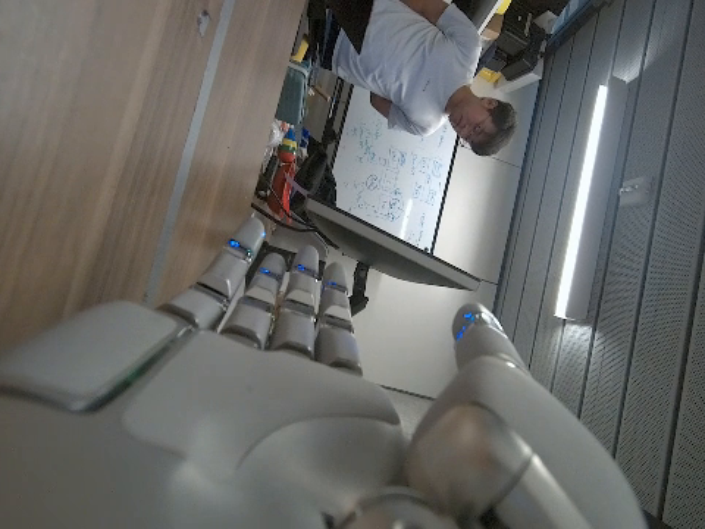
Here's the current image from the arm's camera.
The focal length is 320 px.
distance camera pixel 411,287
Give it in m. No need to be exact. Number only. 2.4
Could you estimate how far pixel 666,77 is from the camera? Give it in m. No need to be exact. Number only. 1.5
Camera distance of pixel 316,90? Give it in m. No need to be exact. Number only. 1.8
